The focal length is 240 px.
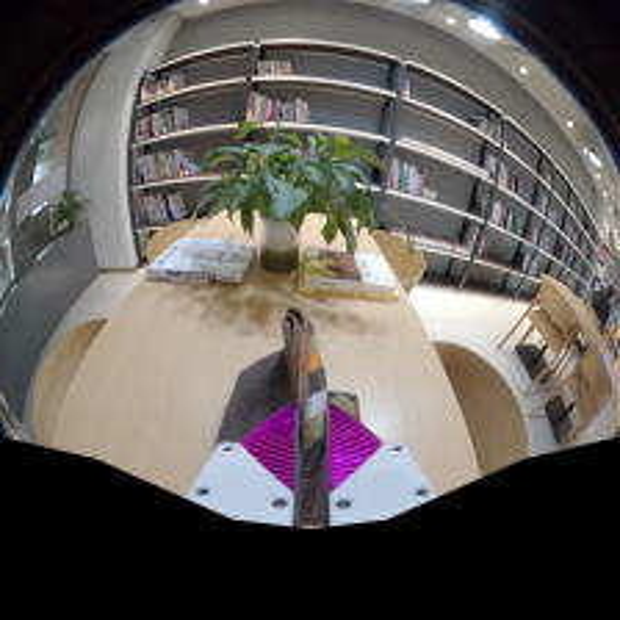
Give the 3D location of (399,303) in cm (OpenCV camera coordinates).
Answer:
(20.8, -1.4, 54.0)

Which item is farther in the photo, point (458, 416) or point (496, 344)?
point (496, 344)

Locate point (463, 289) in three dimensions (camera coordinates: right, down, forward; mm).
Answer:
(1625, -212, 2200)

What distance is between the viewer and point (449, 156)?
1388 millimetres

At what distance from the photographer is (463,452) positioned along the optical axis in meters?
0.250

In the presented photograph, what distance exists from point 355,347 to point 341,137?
1.597 feet

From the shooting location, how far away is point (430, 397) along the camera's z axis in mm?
335

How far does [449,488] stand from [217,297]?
53.5 cm

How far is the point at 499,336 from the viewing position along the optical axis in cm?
170.7

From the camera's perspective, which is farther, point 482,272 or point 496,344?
point 482,272

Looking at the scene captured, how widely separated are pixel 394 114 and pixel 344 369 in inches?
70.07

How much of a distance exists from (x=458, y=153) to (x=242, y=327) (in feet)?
7.764

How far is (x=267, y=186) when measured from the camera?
0.366 m

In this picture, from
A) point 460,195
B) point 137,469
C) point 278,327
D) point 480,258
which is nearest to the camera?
point 137,469

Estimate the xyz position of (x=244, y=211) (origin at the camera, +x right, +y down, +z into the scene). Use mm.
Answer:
(-117, -173, 397)

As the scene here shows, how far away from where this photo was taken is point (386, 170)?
0.424 m

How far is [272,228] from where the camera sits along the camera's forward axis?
20.69 inches

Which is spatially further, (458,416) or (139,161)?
(139,161)

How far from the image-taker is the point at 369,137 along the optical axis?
1.374m

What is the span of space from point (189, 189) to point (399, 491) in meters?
2.392

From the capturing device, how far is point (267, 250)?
1.855ft

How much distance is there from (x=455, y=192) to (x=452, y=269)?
2.864ft

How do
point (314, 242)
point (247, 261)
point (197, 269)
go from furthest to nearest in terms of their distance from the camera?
point (314, 242) > point (247, 261) > point (197, 269)
